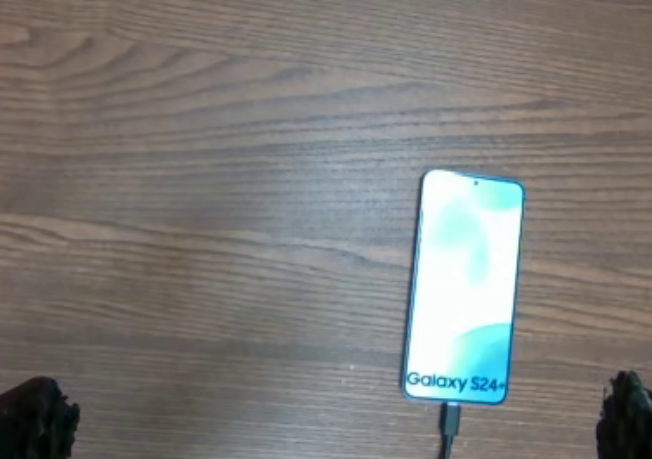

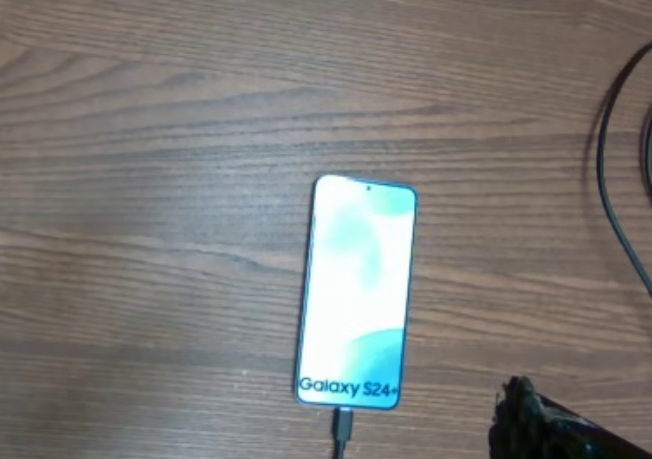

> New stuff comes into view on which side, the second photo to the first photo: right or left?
left
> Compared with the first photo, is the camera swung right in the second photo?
yes
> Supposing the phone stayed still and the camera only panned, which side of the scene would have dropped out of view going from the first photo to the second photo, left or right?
left
